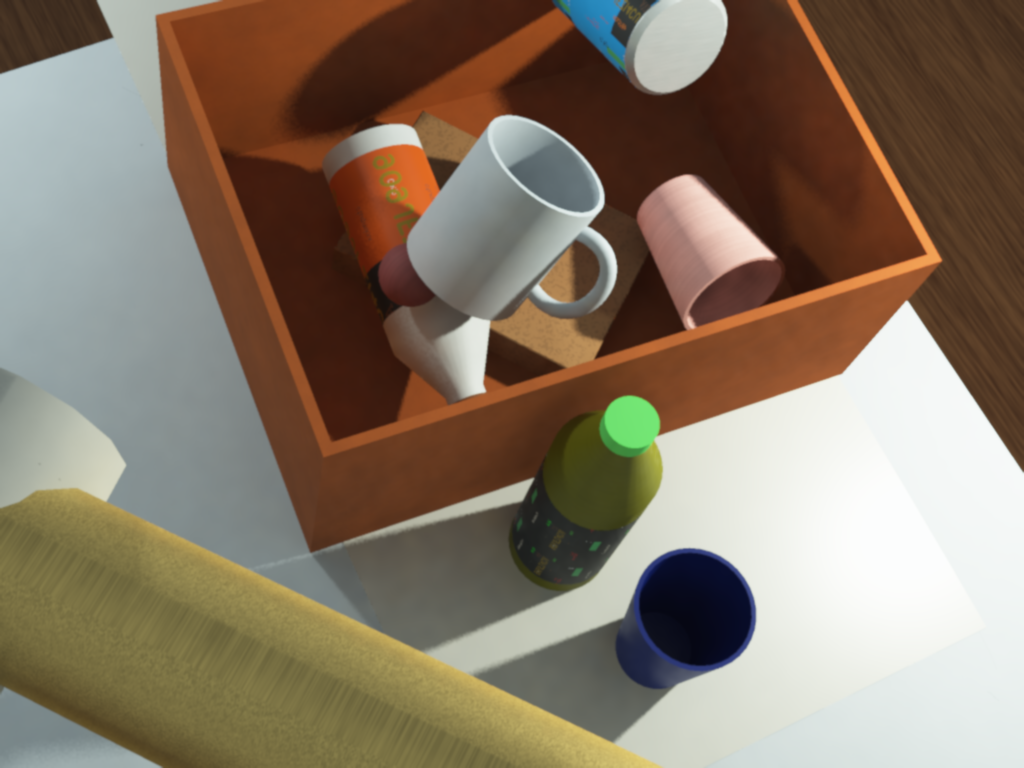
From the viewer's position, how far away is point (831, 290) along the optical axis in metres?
0.904

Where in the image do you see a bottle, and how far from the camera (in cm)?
(383, 219), 96.4 cm

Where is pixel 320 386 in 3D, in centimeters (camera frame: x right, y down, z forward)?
(-12.8, 0.2, 100.6)

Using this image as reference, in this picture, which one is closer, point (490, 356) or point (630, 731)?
point (630, 731)

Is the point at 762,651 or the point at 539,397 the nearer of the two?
the point at 539,397

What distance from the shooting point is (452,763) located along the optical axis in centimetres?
45.3

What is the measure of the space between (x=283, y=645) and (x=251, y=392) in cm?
54.2

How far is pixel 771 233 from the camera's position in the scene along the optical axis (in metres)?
1.101

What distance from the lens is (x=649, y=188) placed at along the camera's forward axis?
1113 mm

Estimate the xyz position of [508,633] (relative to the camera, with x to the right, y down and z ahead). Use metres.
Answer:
(-0.002, 0.159, 0.961)

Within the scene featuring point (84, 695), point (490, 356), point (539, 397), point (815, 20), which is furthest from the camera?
point (815, 20)

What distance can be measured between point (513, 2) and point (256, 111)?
190 millimetres

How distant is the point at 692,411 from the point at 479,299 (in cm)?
19.5

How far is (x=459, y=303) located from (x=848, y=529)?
0.327 m

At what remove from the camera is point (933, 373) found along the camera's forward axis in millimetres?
1092

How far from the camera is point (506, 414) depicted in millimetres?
864

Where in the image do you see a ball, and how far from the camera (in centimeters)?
[402, 279], 91.5 centimeters

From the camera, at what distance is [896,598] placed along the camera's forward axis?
1.015 metres

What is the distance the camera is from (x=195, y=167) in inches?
36.79
